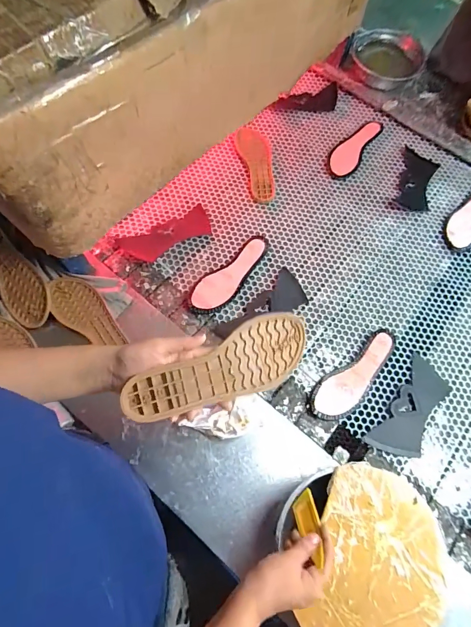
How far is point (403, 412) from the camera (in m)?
0.68
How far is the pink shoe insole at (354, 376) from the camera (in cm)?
68.9
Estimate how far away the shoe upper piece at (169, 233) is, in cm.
78.3
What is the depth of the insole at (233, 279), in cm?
75.6
